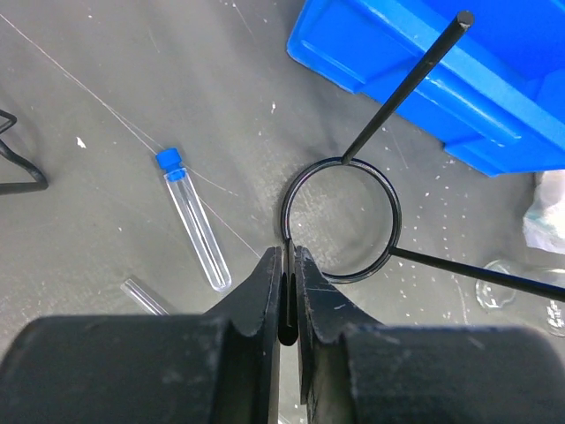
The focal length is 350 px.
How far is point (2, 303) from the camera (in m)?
0.18
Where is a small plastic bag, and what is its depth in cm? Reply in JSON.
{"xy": [544, 218], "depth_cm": 26.8}
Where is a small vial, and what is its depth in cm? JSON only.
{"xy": [181, 189], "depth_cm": 20.4}
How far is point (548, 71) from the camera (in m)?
0.25
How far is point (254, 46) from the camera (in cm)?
21.5
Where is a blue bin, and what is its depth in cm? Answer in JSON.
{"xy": [491, 101], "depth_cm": 16.8}
